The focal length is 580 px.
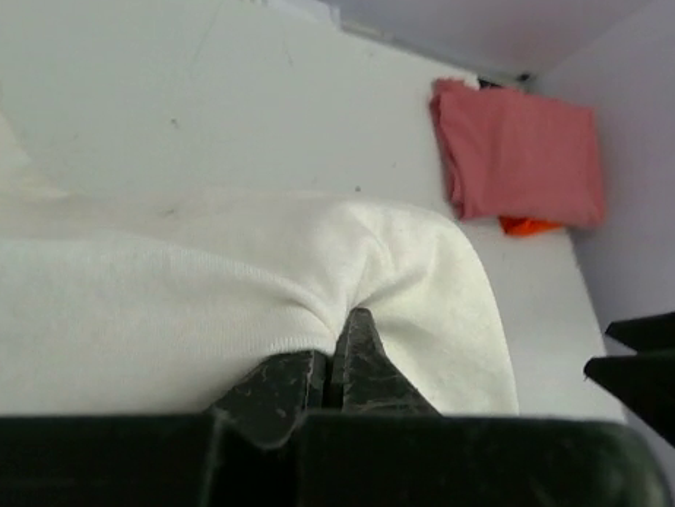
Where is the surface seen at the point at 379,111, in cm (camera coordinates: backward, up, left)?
(-70.1, 17.3, -5.1)

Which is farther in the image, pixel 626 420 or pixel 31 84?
pixel 626 420

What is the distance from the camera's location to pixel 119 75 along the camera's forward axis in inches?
20.39

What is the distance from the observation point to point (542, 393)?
0.70 m

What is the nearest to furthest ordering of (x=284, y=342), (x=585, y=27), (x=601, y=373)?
1. (x=284, y=342)
2. (x=601, y=373)
3. (x=585, y=27)

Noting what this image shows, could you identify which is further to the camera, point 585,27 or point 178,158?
point 585,27

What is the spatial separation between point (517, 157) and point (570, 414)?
33.7 cm

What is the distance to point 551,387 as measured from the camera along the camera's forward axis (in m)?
0.71

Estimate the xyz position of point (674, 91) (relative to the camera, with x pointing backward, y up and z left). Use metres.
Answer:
(-0.782, 0.228, -0.474)

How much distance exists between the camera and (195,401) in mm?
119

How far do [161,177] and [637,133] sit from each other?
2.243 ft

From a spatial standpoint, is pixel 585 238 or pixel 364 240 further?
pixel 585 238

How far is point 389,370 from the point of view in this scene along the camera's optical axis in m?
0.10

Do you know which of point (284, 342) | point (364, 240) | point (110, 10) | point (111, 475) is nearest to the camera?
point (111, 475)

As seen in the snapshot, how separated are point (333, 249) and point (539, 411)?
624mm

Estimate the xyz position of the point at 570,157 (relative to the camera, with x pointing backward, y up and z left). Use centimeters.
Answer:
(-79.7, 13.7, -33.0)

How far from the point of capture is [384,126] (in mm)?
696

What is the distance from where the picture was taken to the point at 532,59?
0.92 metres

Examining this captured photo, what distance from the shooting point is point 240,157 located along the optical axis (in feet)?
1.84

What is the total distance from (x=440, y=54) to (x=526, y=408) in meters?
0.53

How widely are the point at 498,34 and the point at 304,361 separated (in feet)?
2.81

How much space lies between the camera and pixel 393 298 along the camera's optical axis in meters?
0.15

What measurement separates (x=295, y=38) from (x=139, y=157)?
0.848ft
